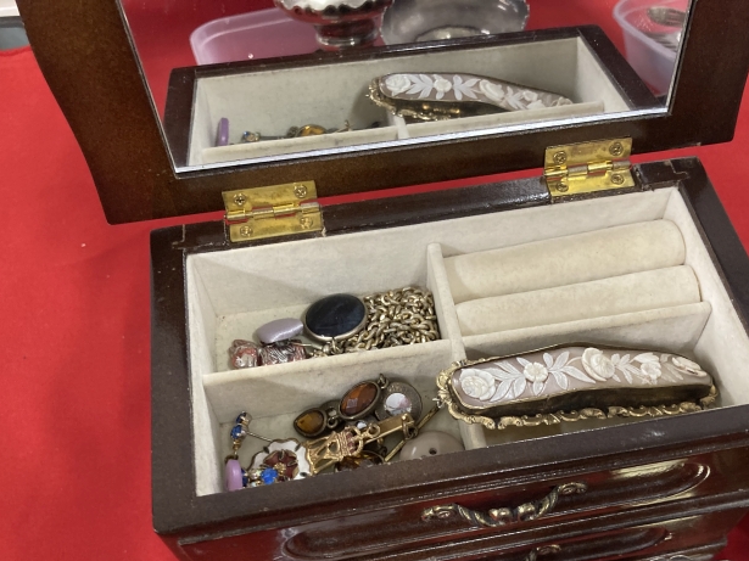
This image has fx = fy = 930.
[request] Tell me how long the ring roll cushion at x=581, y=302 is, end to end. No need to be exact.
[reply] About 90 mm.
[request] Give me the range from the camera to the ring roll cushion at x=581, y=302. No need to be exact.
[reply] Approximately 348 mm.
